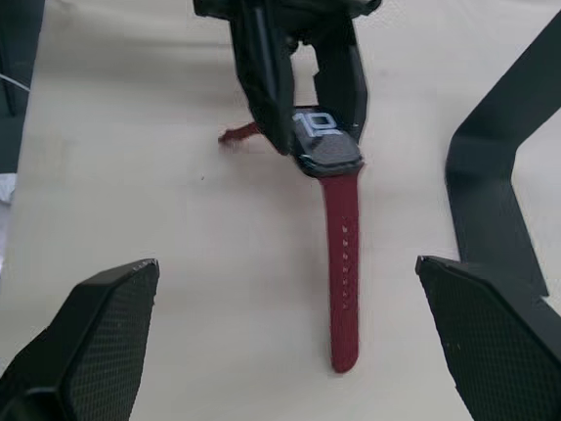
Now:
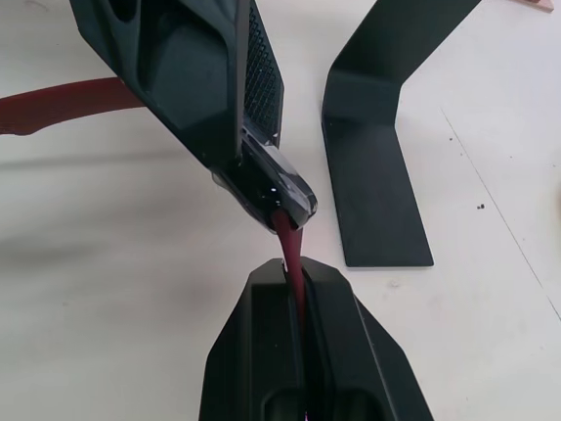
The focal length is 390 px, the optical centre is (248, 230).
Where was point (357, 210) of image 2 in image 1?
[475, 243]
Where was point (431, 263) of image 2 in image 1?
[546, 294]
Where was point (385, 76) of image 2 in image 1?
[501, 141]
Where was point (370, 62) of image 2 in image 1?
[488, 129]
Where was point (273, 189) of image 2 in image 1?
moved
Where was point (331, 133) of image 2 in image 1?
[453, 184]
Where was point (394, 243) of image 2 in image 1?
[509, 273]
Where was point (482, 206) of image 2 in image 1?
out of view
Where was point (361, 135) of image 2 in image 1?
[479, 186]
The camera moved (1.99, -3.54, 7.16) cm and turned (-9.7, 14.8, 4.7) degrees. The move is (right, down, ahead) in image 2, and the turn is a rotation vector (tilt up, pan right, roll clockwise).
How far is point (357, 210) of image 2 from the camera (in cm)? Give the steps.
In image 1: (475, 243)
Lens distortion: small
Without the rotation = (475, 243) rotated by (9.7, -14.8, -4.7) degrees = (355, 165)
Disparity in y = 165 - 210 = -45 px
Pixels from centre = 165 - 230 = -65 px
Depth = (focal length * move down - pixels from centre * move ahead) / disparity = (390 * (-3.54) - (-65) * 7.16) / (-45) = (-1380.6 - (-465.4)) / (-45) = -915.2 / (-45) = 20.3 cm
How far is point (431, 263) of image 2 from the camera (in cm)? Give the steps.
In image 1: (546, 294)
Lens distortion: small
Without the rotation = (546, 294) rotated by (9.7, -14.8, -4.7) degrees = (410, 206)
Disparity in y = 206 - 263 = -57 px
Pixels from centre = 206 - 230 = -24 px
Depth = (focal length * move down - pixels from centre * move ahead) / disparity = (390 * (-3.54) - (-24) * 7.16) / (-57) = (-1380.6 - (-171.84)) / (-57) = -1208.76 / (-57) = 21.2 cm
